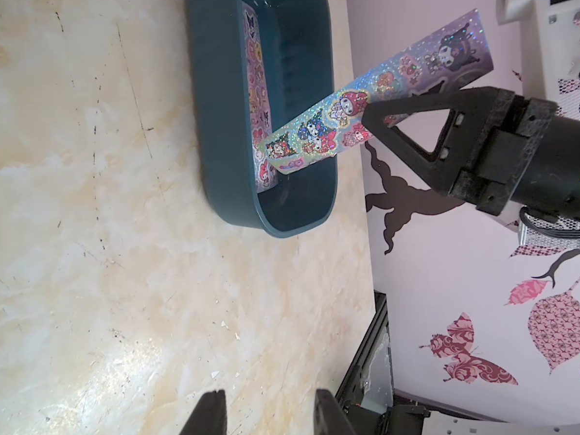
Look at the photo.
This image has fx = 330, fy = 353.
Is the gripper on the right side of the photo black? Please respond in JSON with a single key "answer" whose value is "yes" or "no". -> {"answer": "yes"}
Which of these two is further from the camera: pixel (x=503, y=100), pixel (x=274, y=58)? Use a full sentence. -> For pixel (x=503, y=100) versus pixel (x=274, y=58), the deeper object is pixel (x=274, y=58).
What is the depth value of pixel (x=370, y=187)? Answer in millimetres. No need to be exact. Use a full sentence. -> From where the picture was taken, pixel (x=370, y=187) is about 746 millimetres away.
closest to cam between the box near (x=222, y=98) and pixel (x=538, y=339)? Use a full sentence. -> The nearer to the camera, of the box near (x=222, y=98) and pixel (x=538, y=339), is the box near (x=222, y=98).
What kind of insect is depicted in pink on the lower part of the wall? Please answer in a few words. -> A butterfly
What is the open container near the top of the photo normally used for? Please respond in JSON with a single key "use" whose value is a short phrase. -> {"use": "holding and storing small items"}
